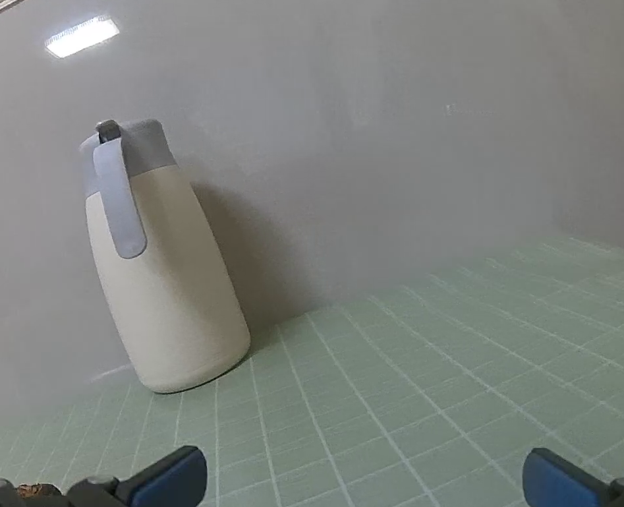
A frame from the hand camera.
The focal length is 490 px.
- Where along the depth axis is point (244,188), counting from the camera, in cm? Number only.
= 58.7
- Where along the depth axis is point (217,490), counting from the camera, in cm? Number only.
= 27.7
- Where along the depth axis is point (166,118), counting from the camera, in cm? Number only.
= 56.7
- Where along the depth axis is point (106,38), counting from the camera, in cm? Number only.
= 54.6
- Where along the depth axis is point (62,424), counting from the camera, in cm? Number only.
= 47.7
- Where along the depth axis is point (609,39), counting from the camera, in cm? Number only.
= 63.1
